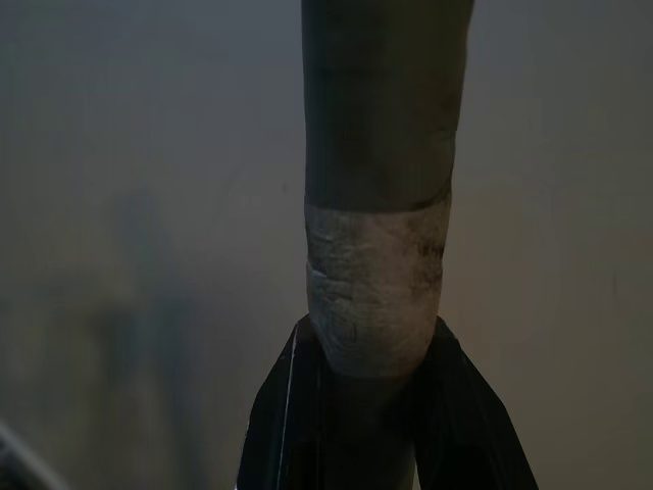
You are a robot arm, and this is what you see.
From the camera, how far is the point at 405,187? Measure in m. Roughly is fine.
The camera's distance to the point at 405,187 comes out to 0.06 metres.
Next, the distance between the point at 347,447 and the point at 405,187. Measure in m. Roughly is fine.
The actual distance between the point at 347,447 and the point at 405,187 is close to 0.05 metres.
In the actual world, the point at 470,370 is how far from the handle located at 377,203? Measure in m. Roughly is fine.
The Euclidean distance from the point at 470,370 to the handle located at 377,203 measures 0.04 metres.
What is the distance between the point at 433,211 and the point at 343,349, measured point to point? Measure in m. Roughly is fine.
In the real scene, the point at 433,211 and the point at 343,349 are separated by 0.03 metres, point to point.
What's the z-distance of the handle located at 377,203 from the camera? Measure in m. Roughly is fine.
Judging by eye, the handle located at 377,203 is 0.06 metres from the camera.
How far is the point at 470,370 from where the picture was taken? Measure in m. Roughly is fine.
The point at 470,370 is at a depth of 0.07 metres.
